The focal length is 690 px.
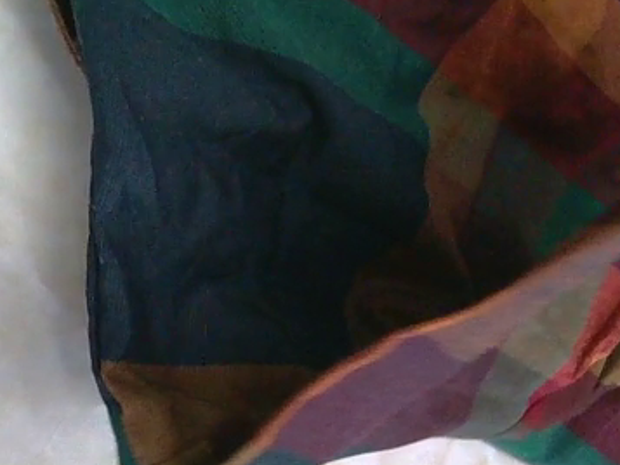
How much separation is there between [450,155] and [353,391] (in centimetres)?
13.8

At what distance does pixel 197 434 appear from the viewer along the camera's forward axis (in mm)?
198

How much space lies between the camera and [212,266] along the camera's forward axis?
0.219 metres

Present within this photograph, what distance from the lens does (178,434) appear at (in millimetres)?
194

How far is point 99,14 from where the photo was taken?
177 millimetres

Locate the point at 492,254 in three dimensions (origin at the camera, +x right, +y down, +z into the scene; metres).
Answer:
(0.073, 0.009, 0.290)

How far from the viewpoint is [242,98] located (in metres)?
0.206

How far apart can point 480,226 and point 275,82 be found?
116 mm

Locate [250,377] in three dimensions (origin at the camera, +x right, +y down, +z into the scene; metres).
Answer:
(-0.020, 0.048, 0.222)

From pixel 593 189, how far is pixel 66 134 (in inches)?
8.78

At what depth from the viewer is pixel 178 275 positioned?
211 mm

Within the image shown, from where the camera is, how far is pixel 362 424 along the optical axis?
186mm

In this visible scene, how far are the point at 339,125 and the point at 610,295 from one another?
133mm

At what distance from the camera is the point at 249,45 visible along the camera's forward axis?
0.668 ft

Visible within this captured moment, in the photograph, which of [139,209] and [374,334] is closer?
[139,209]

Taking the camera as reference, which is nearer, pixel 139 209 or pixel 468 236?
pixel 139 209

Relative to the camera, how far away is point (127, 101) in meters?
0.186

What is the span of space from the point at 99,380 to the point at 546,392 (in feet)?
0.597

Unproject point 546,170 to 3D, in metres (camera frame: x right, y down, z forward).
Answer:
(0.097, -0.025, 0.302)

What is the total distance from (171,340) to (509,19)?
0.165 m

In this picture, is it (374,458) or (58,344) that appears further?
(374,458)
